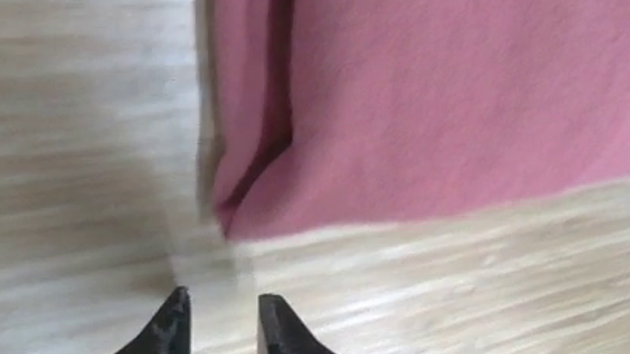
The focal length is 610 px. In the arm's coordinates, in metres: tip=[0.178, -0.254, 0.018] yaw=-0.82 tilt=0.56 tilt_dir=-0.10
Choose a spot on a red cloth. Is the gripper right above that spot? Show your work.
Red cloth: pixel (464, 33)
Where the gripper would land: (212, 287)
Gap right in the image ≈ 0.041 m
Gap up in the image ≈ 0.066 m
Image right, in the arm's axes = (cos(yaw), sin(yaw)) = (cos(-0.82), sin(-0.82)) = (0.682, -0.731)
Image up, in the arm's axes = (-sin(yaw), cos(yaw)) = (0.731, 0.682)
Move = gap right × image right + gap up × image up = 0.041 × (0.682, -0.731) + 0.066 × (0.731, 0.682) = (0.076, 0.015) m
New position = tip + move = (0.178, -0.254) + (0.076, 0.015) = (0.254, -0.239) m
Length of the move = √(0.076² + 0.015²) = 0.077 m
Lined up (within 0.02 m)? 0.077 ≥ 0.02, so no
